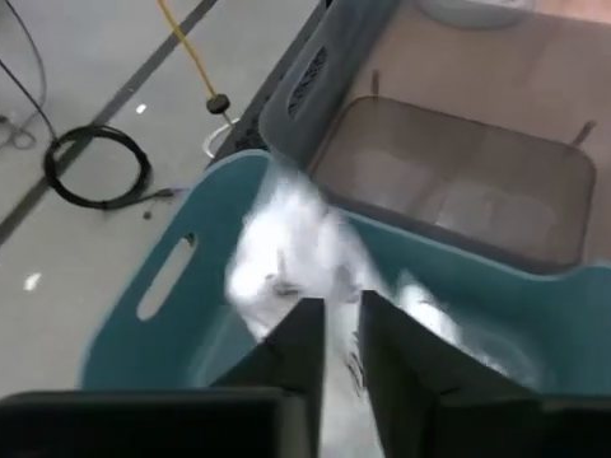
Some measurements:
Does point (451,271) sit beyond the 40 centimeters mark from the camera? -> no
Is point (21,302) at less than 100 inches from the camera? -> yes
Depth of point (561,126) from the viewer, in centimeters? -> about 27.0 centimeters
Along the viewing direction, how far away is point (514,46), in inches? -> about 11.3 inches
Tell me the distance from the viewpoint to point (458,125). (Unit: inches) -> about 11.2 inches
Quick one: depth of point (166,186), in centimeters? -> about 130.5 centimeters
